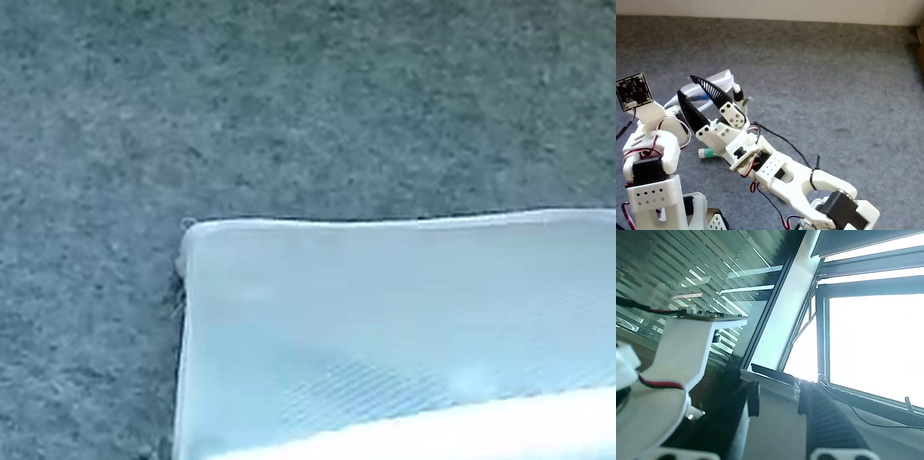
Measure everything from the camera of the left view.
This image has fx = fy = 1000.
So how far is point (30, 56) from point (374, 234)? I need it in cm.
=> Roughly 13.0 centimeters
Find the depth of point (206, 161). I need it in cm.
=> Roughly 33.0 centimeters
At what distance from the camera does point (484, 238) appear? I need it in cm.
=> Roughly 33.1 centimeters
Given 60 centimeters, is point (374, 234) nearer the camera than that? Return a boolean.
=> True
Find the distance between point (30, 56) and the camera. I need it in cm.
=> Roughly 33.8 centimeters
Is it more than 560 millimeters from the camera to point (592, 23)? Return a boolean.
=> False
